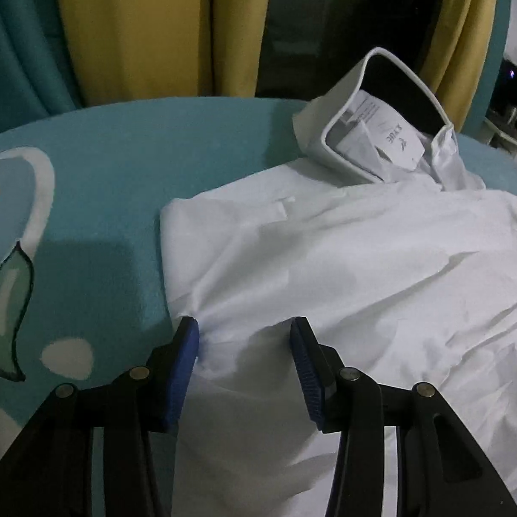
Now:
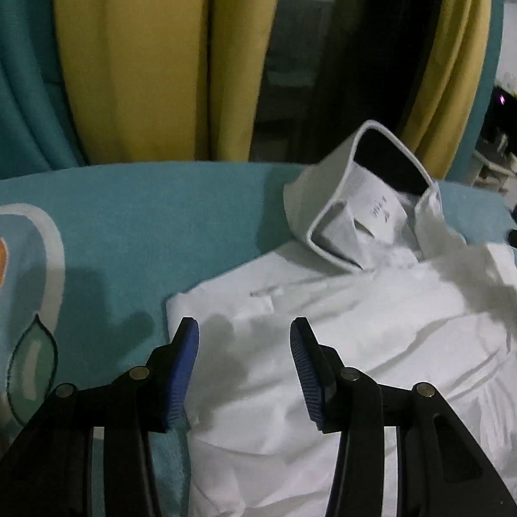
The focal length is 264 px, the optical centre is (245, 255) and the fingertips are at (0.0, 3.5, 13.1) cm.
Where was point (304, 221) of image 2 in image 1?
[317, 131]
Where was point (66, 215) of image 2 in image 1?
[60, 150]
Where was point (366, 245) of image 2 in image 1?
[385, 165]
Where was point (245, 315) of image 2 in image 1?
[252, 222]
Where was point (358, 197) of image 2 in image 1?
[373, 123]
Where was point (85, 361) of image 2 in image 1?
[63, 284]
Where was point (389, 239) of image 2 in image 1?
[407, 166]
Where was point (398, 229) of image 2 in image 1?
[415, 160]
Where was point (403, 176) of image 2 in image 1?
[418, 107]
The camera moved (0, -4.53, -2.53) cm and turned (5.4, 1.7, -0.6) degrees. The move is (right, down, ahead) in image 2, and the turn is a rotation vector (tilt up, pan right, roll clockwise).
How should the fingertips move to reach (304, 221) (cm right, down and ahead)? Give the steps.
In image 1: (317, 131)
Lens distortion: too large to triangulate
Depth ≈ 20.5 cm
Right of the camera = (x - centre x) * depth / focal length = (304 - 245) * 20.5 / 264 = 4.6 cm
Down from the camera = (y - centre y) * depth / focal length = (221 - 255) * 20.5 / 264 = -2.6 cm
Offset = (right, down, depth) - fingertips = (4.6, -2.6, 20.5) - (0.0, 3.5, 13.1) = (4.6, -6.1, 7.4) cm
Between the fingers? no
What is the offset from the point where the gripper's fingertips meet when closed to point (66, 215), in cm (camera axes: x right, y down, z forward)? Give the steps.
In image 1: (60, 150)
Lens distortion: too large to triangulate
Depth ≈ 22.4 cm
Right of the camera ≈ -18.5 cm
Down from the camera ≈ -4.1 cm
Offset = (right, down, depth) - fingertips = (-18.5, -4.1, 22.4) - (0.0, 3.5, 13.1) = (-18.5, -7.6, 9.3) cm
Between the fingers? no
